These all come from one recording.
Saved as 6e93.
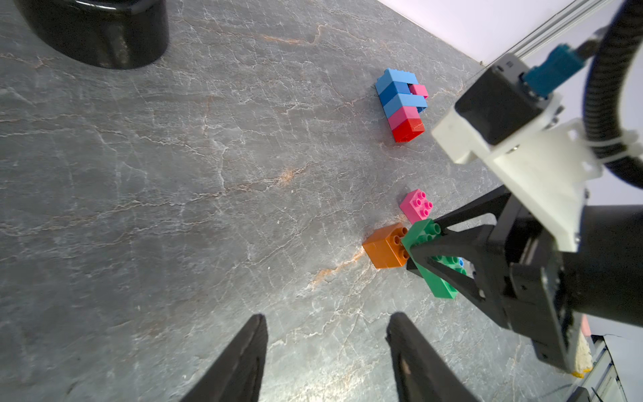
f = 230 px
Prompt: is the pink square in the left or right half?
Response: right

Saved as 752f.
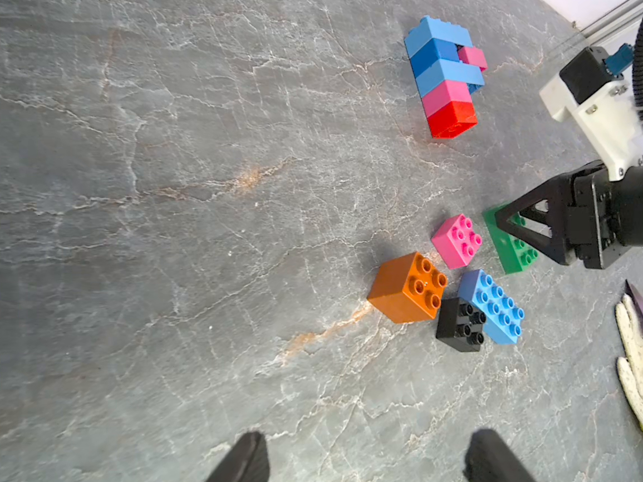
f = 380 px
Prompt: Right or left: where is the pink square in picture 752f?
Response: right

